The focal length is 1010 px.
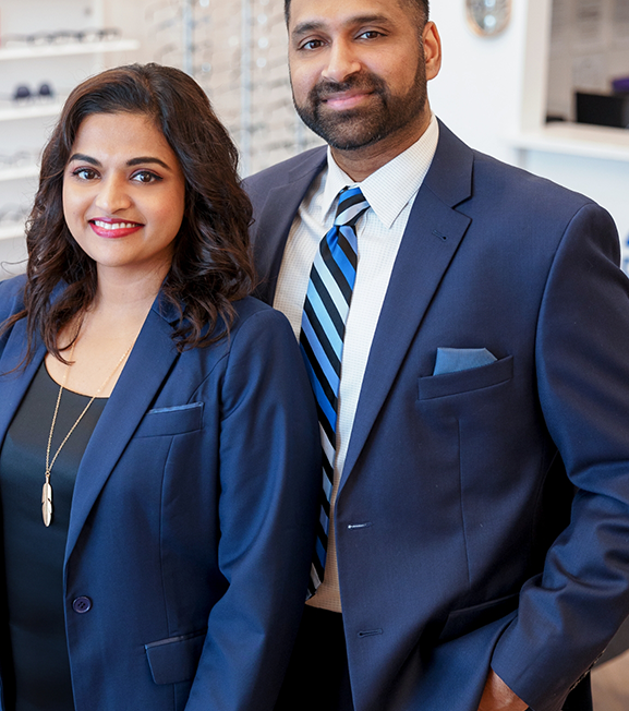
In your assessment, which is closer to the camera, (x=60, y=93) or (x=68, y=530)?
(x=68, y=530)

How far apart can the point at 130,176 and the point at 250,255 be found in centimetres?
23

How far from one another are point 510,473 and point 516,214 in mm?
381

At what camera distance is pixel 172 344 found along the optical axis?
149 centimetres

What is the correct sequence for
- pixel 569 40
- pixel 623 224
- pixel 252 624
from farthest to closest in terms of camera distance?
pixel 569 40 > pixel 623 224 > pixel 252 624

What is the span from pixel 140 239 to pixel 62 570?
1.65ft

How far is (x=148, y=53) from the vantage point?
4556 millimetres

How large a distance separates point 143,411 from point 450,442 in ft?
1.46

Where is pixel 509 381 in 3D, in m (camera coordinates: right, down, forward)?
(0.28, 0.04, 1.46)

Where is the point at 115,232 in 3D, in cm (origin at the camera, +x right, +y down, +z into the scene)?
(-29, -18, 146)

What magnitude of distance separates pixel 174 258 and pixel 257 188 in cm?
38

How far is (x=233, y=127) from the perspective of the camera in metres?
4.88

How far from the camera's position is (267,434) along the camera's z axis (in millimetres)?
1435

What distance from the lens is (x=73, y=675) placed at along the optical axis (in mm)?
1502

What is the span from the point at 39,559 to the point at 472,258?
79 centimetres

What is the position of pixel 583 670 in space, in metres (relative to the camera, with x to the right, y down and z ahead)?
(0.40, 0.47, 1.55)

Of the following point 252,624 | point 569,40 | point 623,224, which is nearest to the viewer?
point 252,624

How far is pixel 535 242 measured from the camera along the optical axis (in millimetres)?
1438

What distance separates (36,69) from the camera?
4.21 metres

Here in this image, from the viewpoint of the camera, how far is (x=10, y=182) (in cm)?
429

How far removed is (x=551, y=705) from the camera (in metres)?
1.53

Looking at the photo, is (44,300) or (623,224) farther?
(623,224)
